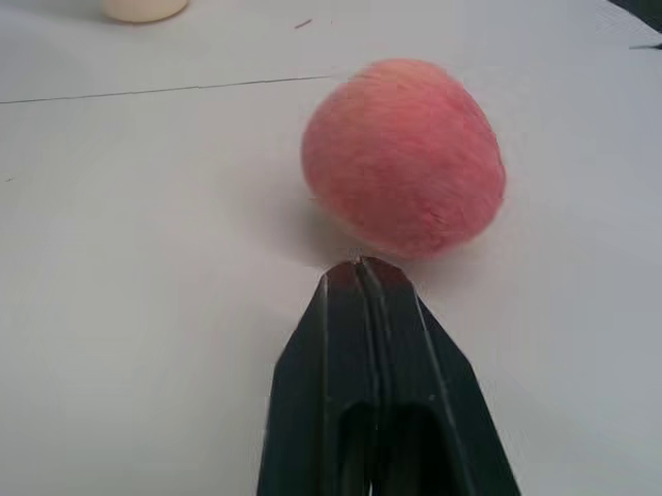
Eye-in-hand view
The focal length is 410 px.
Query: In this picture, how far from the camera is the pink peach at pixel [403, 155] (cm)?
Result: About 11.4 cm from the camera.
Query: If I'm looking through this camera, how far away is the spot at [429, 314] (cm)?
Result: The depth is 7.1 cm.
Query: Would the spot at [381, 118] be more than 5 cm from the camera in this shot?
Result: yep
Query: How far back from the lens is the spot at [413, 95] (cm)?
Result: It's roughly 11.8 cm from the lens.
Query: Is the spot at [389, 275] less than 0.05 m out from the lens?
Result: nope
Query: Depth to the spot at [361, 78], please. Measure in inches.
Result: Maybe 4.9 in.
